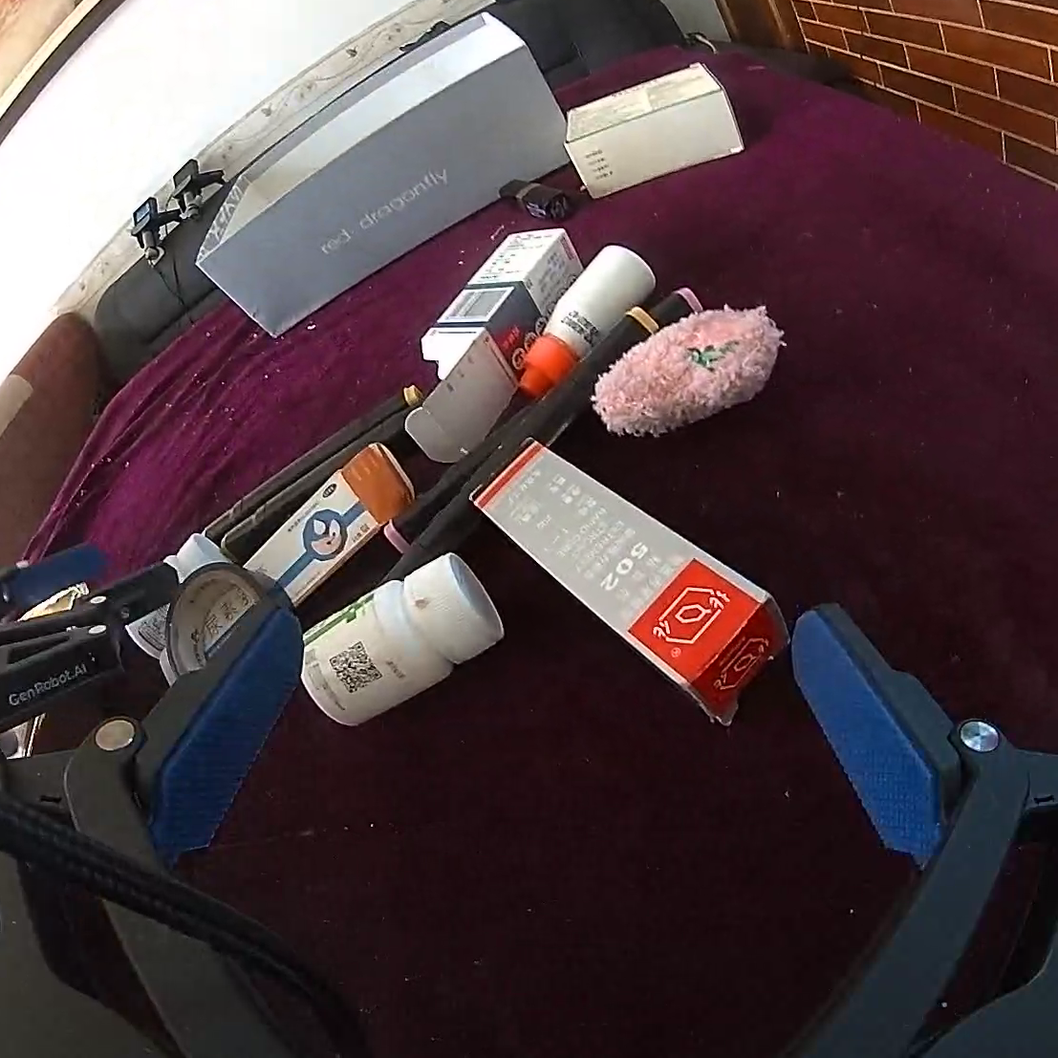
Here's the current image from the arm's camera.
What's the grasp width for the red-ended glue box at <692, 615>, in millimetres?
26 mm.
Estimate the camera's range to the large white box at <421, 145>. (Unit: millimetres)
350 mm.
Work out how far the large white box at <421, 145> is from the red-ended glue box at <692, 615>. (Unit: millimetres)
347 mm.
